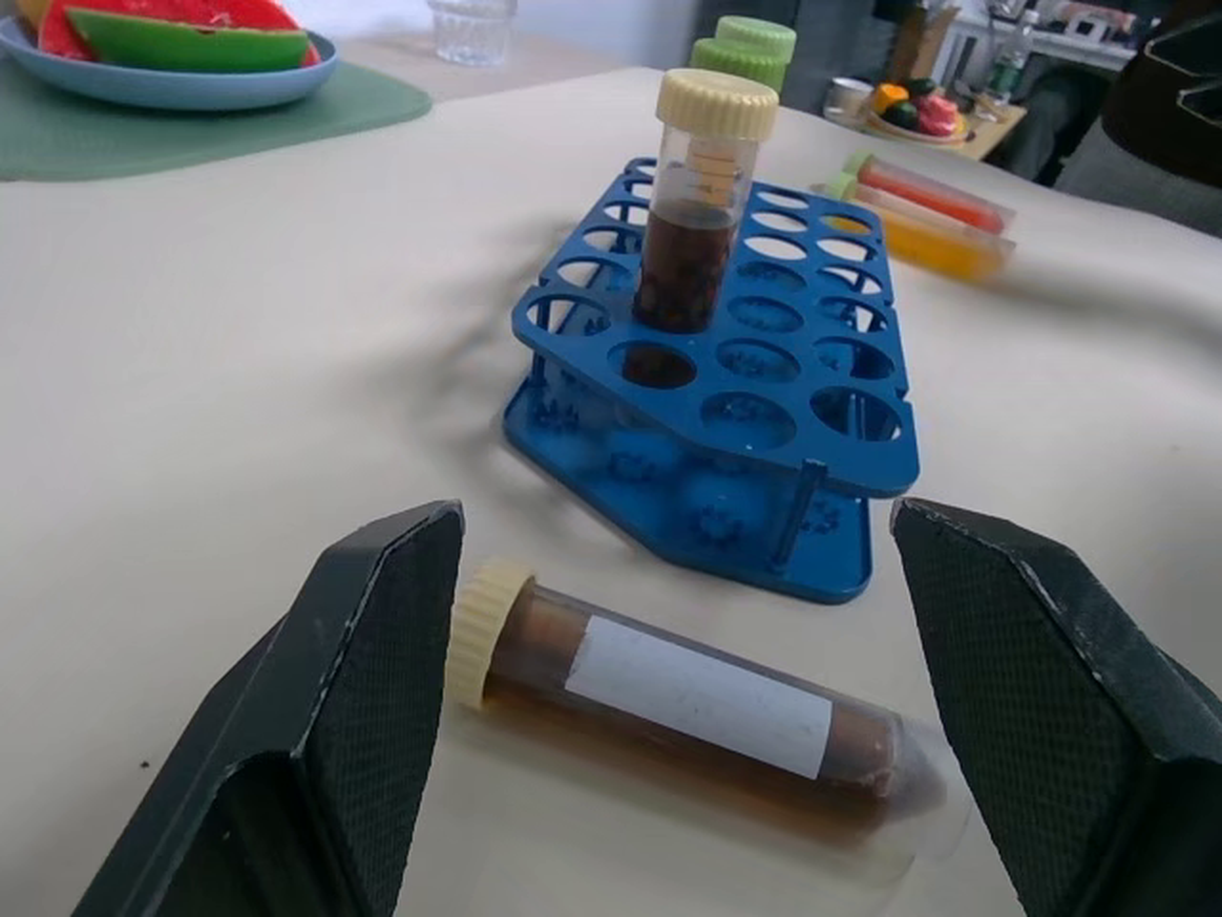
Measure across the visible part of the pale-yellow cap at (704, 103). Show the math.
Actual span ~ 3.2 cm
Endpoints: (659, 94), (773, 117)
Span in pixels = sqrt((773 - 659)**2 + (117 - 94)**2) = 116 px
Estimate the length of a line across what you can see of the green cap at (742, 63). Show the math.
Actual span ~ 3.4 cm
Endpoints: (693, 48), (784, 76)
Span in pixels = sqrt((784 - 693)**2 + (76 - 48)**2) = 95 px
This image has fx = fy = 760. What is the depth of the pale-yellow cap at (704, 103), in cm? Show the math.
Depth = focal length * actual span / span in pixels = 760 * 3.2 / 116 = 21.0 cm
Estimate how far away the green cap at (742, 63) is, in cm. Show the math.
Depth = focal length * actual span / span in pixels = 760 * 3.4 / 95 = 27.2 cm
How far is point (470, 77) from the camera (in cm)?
65.7
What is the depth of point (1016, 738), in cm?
7.3
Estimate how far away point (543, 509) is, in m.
0.236
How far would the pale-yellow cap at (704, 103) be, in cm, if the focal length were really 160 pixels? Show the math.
Depth = focal length * actual span / span in pixels = 160 * 3.2 / 116 = 4.4 cm
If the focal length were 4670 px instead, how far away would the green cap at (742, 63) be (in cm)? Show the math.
Depth = focal length * actual span / span in pixels = 4670 * 3.4 / 95 = 167.1 cm
